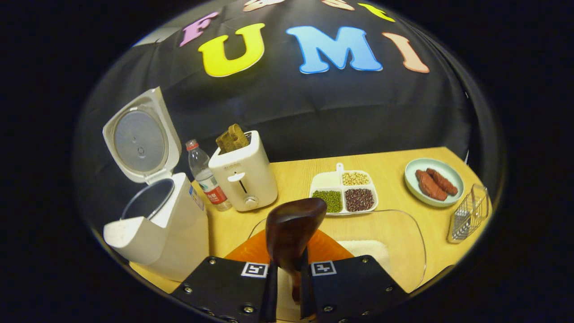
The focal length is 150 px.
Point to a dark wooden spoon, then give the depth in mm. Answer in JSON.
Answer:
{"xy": [293, 224], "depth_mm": 63}

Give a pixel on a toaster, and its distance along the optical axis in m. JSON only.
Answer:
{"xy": [245, 176], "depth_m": 0.289}

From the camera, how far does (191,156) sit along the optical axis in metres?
0.28

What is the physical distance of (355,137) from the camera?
50.9cm

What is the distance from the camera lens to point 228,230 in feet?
0.94

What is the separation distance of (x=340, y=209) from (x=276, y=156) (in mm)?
394

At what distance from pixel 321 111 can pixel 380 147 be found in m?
0.30

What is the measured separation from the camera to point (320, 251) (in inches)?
3.32

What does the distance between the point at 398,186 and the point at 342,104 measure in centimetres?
36.7

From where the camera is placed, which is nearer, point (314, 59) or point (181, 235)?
point (181, 235)

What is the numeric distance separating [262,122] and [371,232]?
0.52 m

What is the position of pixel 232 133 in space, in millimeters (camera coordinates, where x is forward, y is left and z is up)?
(316, 133, 84)

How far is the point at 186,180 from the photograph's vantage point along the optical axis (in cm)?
26.3

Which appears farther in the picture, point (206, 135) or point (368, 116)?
point (206, 135)

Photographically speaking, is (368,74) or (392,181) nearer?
(392,181)

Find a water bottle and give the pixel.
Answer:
[206,176]

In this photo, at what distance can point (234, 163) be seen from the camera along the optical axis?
0.889 feet

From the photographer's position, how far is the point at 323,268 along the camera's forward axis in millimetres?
60

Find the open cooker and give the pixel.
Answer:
(156, 224)

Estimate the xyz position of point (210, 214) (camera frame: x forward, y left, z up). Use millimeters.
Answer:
(347, 224, -162)

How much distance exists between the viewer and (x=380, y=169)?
0.36m

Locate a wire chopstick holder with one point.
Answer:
(468, 216)
